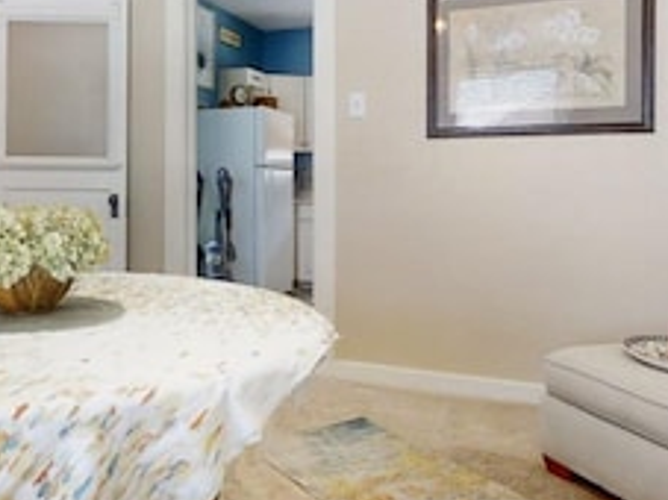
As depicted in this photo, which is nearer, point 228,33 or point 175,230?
point 175,230

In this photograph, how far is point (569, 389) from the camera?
2.30 meters

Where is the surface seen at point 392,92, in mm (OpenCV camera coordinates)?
(249, -737, 3271)

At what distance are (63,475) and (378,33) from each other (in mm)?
2852

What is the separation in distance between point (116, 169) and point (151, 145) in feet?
0.75

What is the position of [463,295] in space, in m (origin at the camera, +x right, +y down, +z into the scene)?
(0.54, 0.18, 3.28)

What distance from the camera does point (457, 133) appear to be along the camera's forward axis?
3.19m

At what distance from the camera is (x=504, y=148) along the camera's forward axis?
3.15 meters

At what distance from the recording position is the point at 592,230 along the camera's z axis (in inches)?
122

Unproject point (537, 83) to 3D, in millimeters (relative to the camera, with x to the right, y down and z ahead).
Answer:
(833, -717, 3079)

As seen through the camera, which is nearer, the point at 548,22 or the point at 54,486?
the point at 54,486

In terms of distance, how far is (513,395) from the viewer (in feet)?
10.6

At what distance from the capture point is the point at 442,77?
3.19 m

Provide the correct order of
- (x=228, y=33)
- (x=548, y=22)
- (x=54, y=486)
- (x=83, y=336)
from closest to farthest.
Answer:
(x=54, y=486) → (x=83, y=336) → (x=548, y=22) → (x=228, y=33)

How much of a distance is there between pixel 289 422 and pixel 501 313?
105cm

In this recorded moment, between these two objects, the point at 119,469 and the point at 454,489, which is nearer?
the point at 119,469

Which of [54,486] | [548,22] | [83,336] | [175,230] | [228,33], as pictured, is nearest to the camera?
[54,486]

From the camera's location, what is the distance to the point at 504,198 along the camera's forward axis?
10.4 feet

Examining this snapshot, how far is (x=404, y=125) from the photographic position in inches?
129

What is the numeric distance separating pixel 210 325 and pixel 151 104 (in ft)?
9.01

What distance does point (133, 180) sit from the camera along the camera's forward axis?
3715 millimetres

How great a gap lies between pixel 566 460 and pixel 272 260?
3.32 m

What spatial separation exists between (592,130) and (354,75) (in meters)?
1.05
